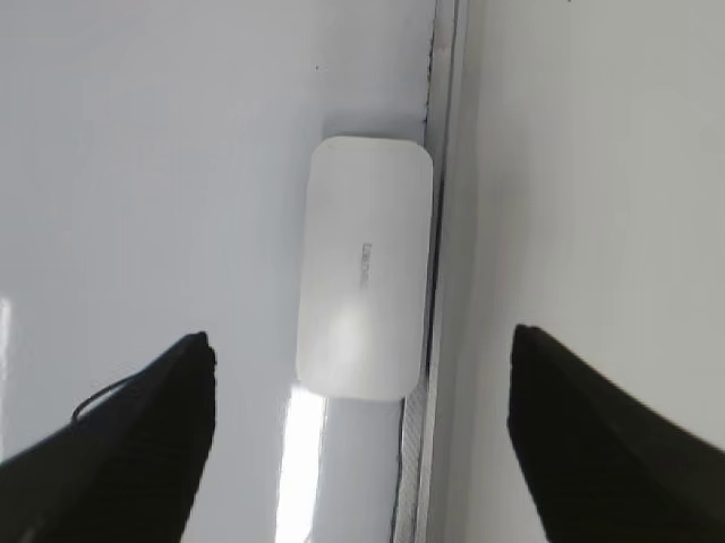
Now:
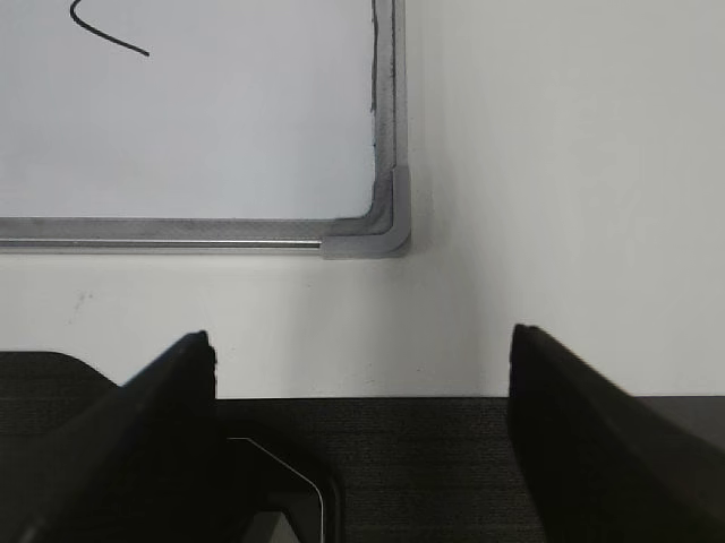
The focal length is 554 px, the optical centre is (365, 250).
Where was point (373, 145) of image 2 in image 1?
out of view
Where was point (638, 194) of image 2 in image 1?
out of view
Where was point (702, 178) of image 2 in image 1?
out of view
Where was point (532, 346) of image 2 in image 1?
on the gripper
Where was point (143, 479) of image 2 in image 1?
on the gripper
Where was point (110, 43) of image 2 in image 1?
hidden
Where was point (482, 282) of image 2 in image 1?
out of view
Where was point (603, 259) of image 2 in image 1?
out of view
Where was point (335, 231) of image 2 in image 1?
out of view
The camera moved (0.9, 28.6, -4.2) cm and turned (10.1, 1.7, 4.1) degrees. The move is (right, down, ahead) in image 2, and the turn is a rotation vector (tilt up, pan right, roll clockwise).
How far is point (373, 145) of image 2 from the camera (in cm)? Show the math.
Same point in image 1: out of view, so can't triangulate
Depth ≈ 30.4 cm
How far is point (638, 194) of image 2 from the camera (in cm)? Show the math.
Same point in image 1: out of view, so can't triangulate
Depth ≈ 30.2 cm
